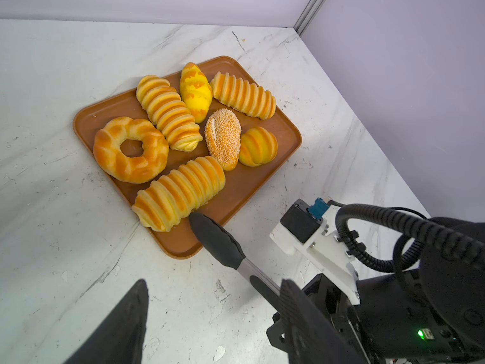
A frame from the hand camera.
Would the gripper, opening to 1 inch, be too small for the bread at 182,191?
yes
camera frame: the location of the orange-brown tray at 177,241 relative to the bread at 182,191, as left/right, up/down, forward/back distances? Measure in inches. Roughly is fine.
0 inches to the left, 3 inches down and 0 inches forward
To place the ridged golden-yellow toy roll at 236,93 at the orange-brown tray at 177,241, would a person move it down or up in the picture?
down
